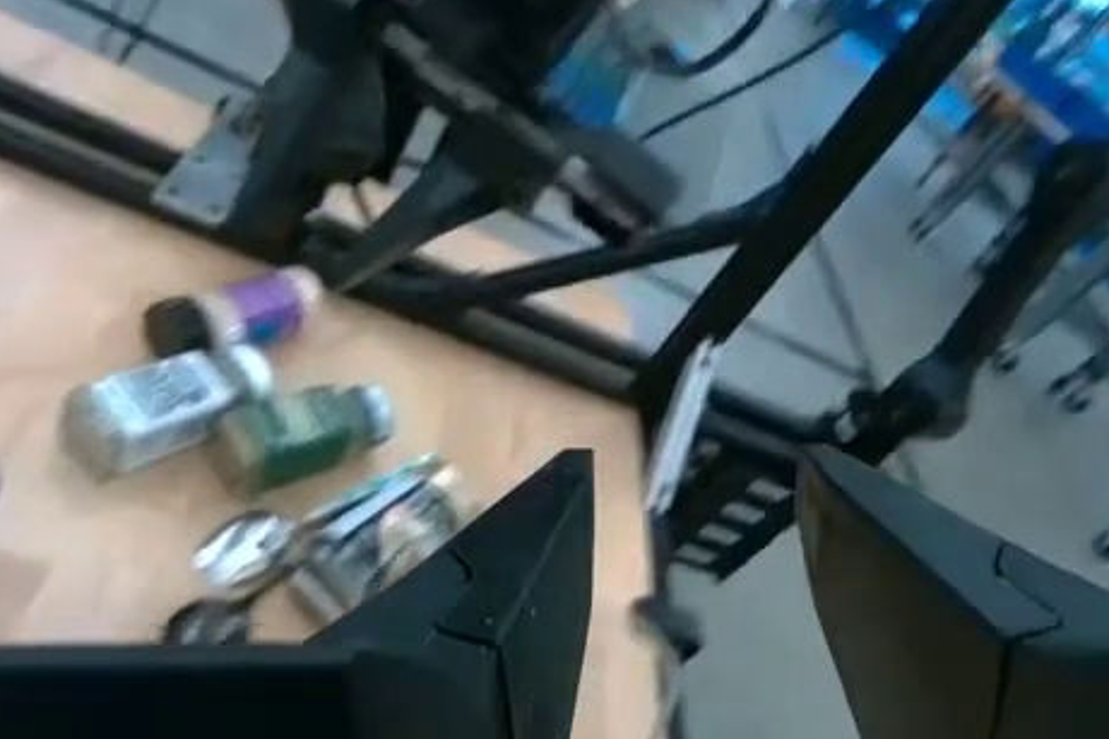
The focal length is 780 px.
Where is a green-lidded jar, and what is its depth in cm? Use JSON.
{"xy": [287, 434], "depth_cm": 46.9}
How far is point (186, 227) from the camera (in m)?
0.59
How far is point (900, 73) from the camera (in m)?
0.54
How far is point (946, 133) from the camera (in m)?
5.11
